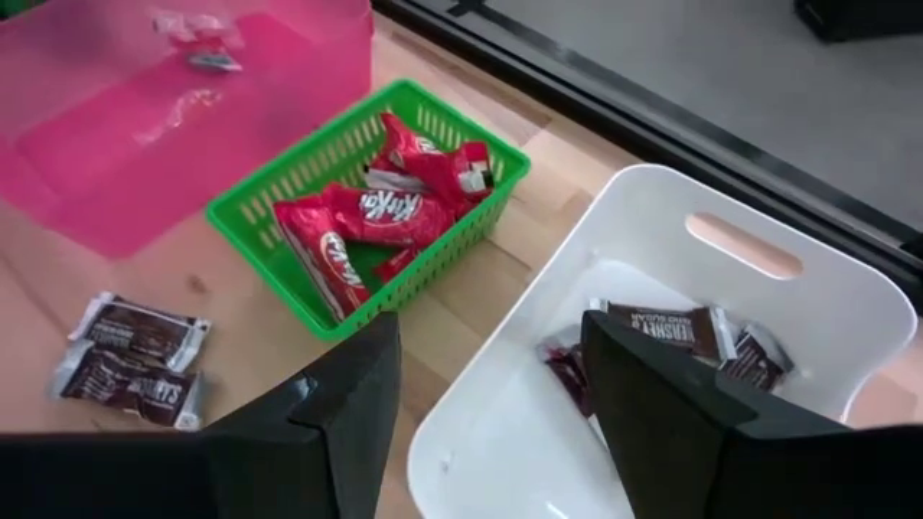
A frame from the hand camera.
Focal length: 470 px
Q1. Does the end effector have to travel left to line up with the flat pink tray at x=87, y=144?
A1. yes

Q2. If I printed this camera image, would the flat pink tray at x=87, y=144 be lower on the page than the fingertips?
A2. No.

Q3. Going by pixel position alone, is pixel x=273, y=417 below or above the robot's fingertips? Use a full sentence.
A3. Pixel x=273, y=417 appears below the robot's fingertips in the picture.

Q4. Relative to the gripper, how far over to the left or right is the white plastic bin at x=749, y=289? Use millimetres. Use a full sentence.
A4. To line the gripper up with the white plastic bin at x=749, y=289, it needs to move 144 millimetres to the right.

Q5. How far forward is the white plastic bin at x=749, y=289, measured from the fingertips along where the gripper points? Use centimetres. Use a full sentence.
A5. Only counting the approach direction, the white plastic bin at x=749, y=289 is forward of the fingertip plane by 13 centimetres.

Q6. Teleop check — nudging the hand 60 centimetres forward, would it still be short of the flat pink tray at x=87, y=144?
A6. no

